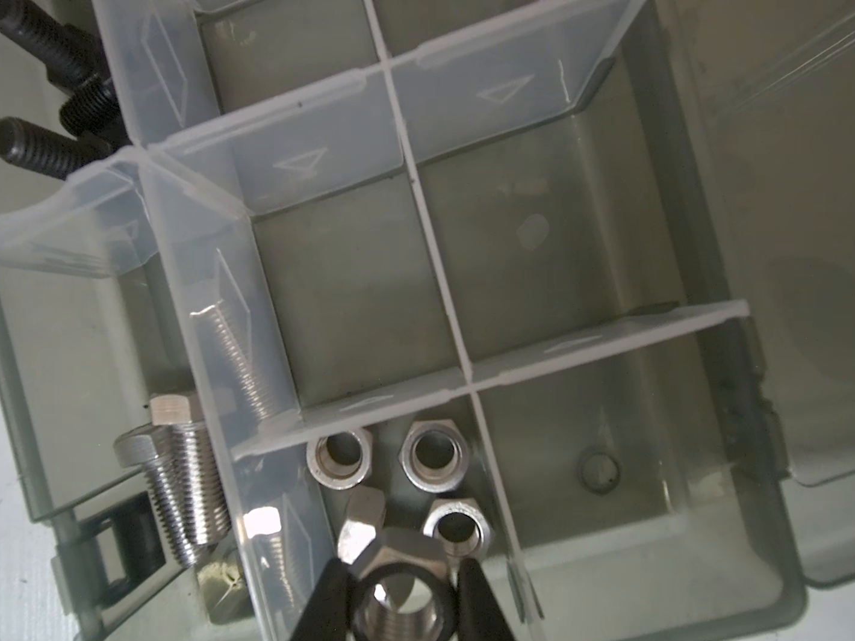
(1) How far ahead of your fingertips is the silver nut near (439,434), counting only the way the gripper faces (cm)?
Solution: 5.8 cm.
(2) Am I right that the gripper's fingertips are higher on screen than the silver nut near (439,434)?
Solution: No.
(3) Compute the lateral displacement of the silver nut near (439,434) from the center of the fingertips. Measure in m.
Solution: 0.015 m to the right.
